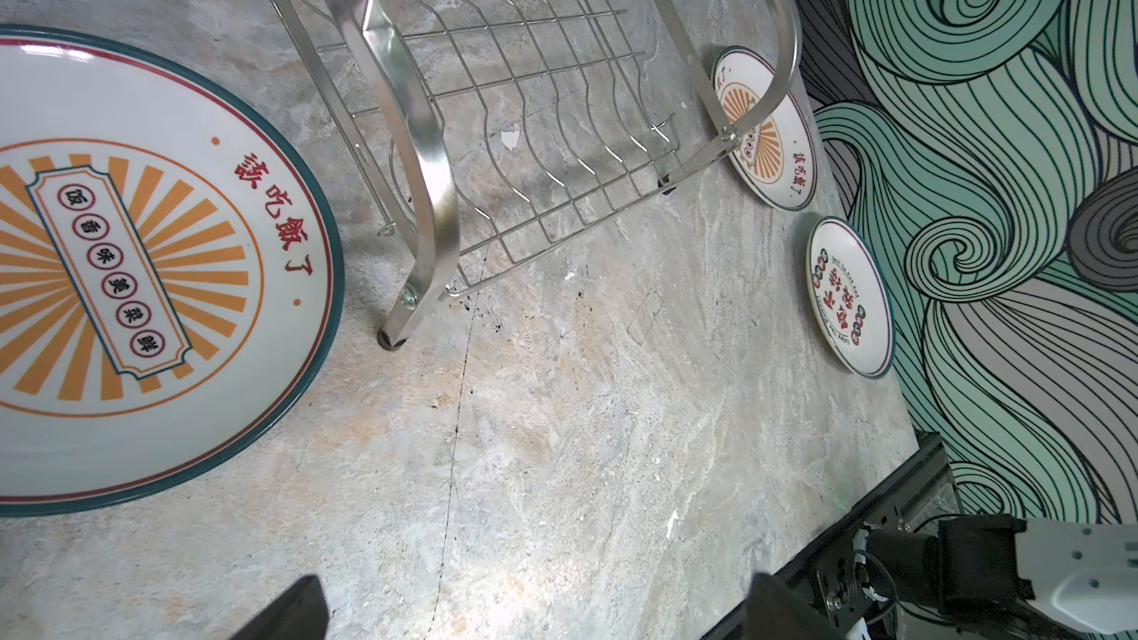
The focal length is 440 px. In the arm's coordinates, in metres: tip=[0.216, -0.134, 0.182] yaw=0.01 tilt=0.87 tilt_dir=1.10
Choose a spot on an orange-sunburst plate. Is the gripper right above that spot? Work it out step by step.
Orange-sunburst plate: pixel (112, 267)
Spot straight below the gripper: (378, 521)
Error right in the picture ≈ -0.132 m
Error up in the picture ≈ 0.113 m
Picture right, in the arm's axes = (cos(yaw), sin(yaw)) = (cos(0.01), sin(0.01)) = (1.000, 0.010)
Picture up, in the arm's axes = (-sin(yaw), cos(yaw)) = (-0.010, 1.000)
Move = error right · picture right + error up · picture up = -0.132 · (1.000, 0.010) + 0.113 · (-0.010, 1.000) = (-0.133, 0.112) m
New position = tip + move = (0.216, -0.134) + (-0.133, 0.112) = (0.083, -0.022) m
Distance to move = √((-0.133)² + 0.112²) = 0.174 m
Lined up (within 0.02 m)? 0.174 ≥ 0.02, so no
